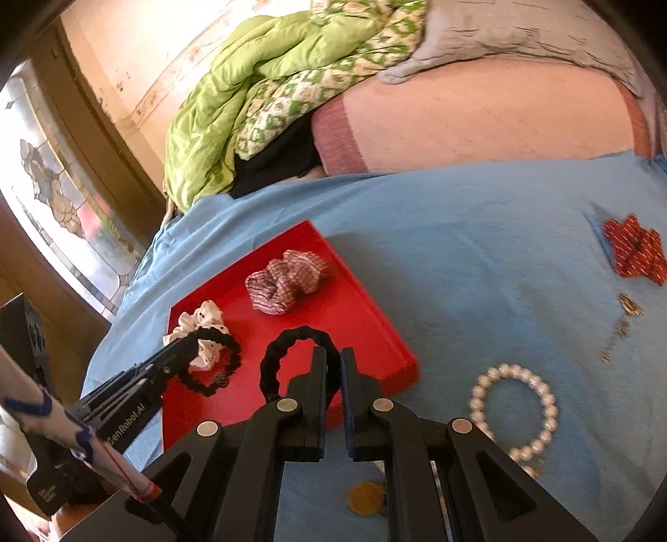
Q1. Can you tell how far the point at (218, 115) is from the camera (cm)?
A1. Its depth is about 47.1 centimetres.

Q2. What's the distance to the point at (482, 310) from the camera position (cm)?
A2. It's about 18.4 centimetres away.

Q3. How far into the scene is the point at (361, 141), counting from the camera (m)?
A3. It's about 0.413 metres away.

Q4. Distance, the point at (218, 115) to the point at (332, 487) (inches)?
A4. Just about 27.5 inches.

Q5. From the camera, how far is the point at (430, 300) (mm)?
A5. Around 214 millimetres.

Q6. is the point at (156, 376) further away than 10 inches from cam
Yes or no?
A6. no

